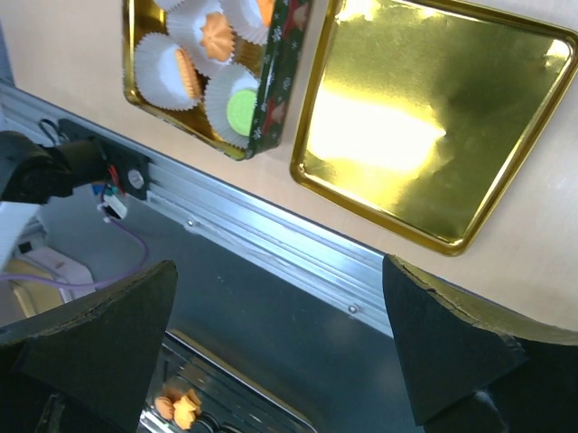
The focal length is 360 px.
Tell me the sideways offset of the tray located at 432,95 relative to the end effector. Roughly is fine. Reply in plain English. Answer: The sideways correction needed to align the end effector with the tray located at 432,95 is 11 centimetres right.
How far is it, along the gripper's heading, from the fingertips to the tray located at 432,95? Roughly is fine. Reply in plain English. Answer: The fingertips would draw level with the tray located at 432,95 after a forward move of 17 centimetres.
